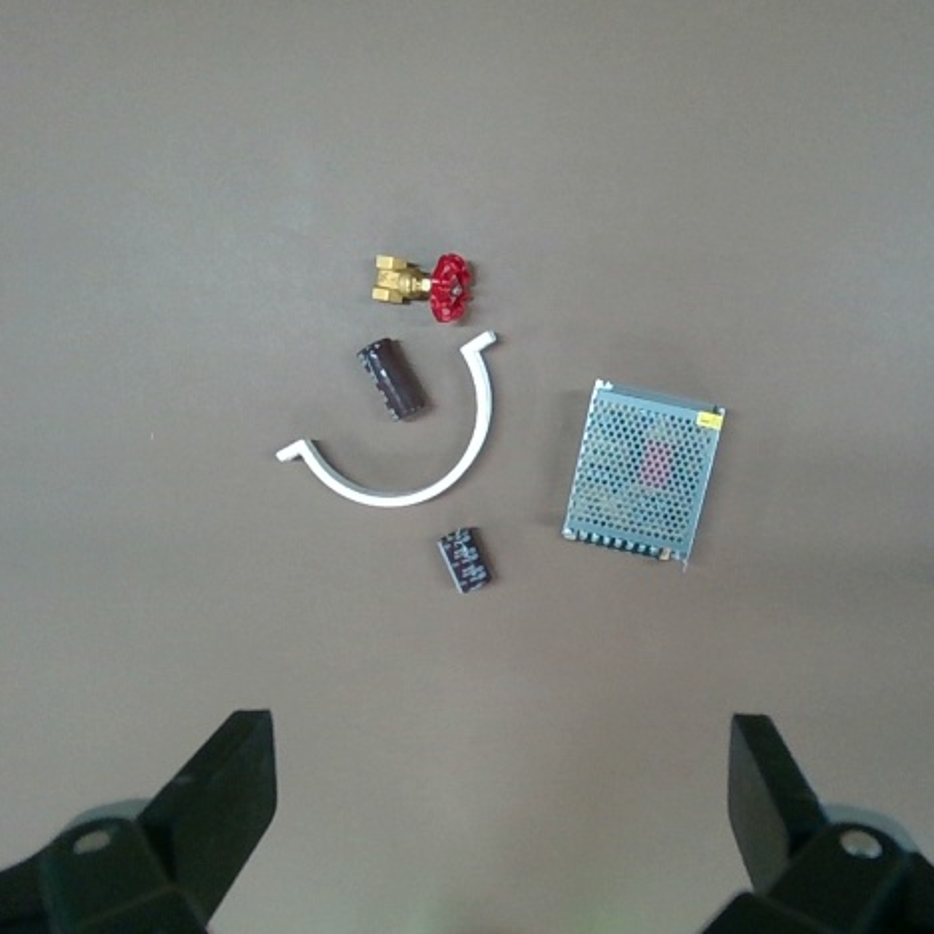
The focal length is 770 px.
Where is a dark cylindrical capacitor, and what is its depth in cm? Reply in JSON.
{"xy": [391, 377], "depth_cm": 59.9}
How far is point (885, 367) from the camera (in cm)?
60.5
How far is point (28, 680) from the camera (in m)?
0.681
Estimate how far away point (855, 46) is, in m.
0.572
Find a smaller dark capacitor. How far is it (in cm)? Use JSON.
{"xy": [467, 560], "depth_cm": 61.9}
